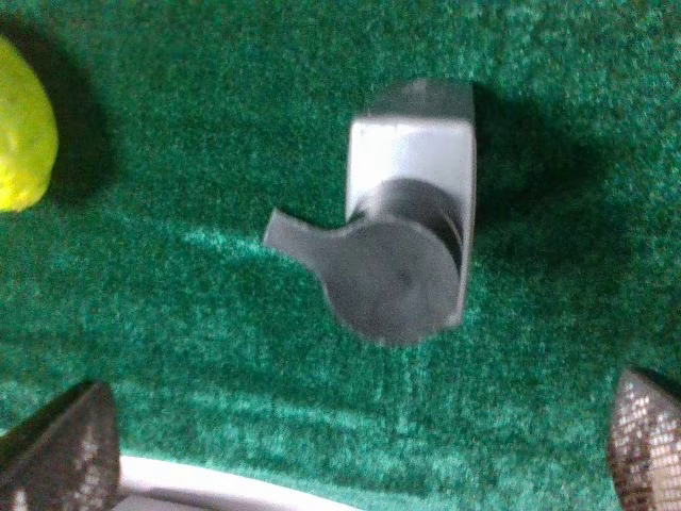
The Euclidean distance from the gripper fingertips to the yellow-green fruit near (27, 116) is 21.7 centimeters.
